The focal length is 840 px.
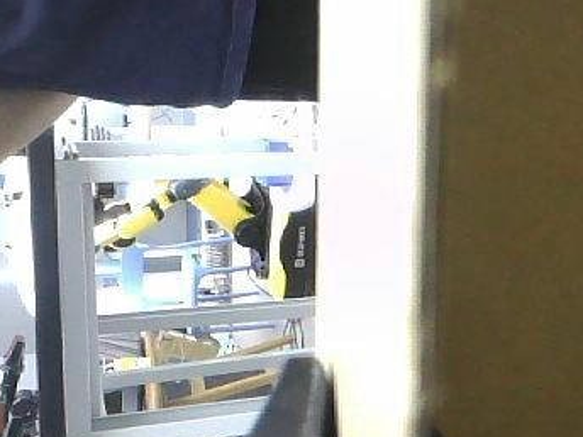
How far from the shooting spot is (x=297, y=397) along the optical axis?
0.338 ft

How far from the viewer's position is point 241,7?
0.787m

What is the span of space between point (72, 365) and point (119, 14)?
1307 millimetres

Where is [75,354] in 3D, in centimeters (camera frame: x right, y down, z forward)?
(-48.1, 30.5, 191.5)

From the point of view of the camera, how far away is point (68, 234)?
6.009 feet

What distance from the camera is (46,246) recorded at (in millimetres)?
1799

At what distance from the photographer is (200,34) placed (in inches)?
31.43

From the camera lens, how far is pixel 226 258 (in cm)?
431.9

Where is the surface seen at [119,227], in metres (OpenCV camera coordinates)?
(-0.817, 0.043, 4.042)

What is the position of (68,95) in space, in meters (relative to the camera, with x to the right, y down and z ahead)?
(-0.229, -0.127, 0.877)

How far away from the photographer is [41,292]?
1.836m

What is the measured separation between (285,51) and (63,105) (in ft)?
0.786

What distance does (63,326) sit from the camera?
74.05 inches

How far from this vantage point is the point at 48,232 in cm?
178.9

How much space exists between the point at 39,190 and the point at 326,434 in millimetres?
1738
